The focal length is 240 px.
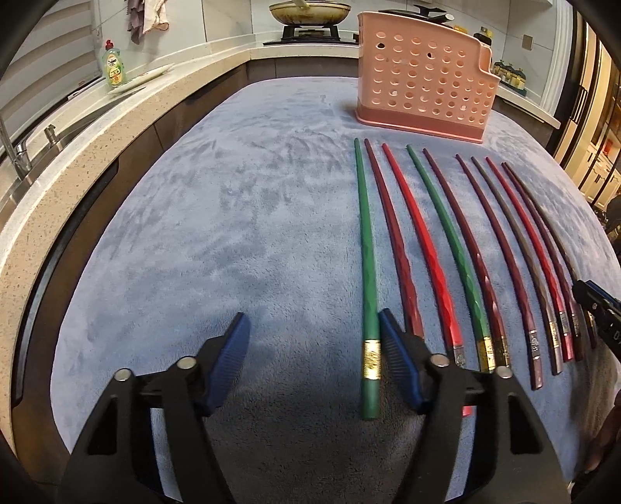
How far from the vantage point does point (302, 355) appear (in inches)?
4.29

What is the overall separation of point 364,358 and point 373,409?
2.7 centimetres

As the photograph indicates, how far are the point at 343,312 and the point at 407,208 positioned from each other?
96 millimetres

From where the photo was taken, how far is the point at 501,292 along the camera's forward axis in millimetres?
121

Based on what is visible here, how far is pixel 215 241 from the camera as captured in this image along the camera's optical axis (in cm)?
15.3

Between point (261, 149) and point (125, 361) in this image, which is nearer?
point (125, 361)

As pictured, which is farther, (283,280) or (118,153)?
(118,153)

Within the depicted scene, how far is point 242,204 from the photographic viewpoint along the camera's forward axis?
0.567 ft

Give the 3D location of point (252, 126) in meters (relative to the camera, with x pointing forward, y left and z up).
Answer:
(0.261, 0.072, 0.155)

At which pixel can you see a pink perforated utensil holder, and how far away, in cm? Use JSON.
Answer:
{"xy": [423, 73], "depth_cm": 18.8}

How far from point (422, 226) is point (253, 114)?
0.270 metres

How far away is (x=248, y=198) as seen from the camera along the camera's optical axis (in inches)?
6.98

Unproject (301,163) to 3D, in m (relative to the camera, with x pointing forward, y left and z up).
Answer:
(0.204, 0.009, 0.080)

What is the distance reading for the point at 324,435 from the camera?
85 millimetres

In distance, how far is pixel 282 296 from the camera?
0.128 m

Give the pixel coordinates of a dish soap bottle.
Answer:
[113, 64]

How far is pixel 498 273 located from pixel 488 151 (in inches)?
8.21

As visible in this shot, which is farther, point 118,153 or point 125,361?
point 118,153

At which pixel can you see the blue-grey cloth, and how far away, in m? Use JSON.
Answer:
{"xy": [233, 233], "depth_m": 0.156}

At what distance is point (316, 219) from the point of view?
0.162 metres
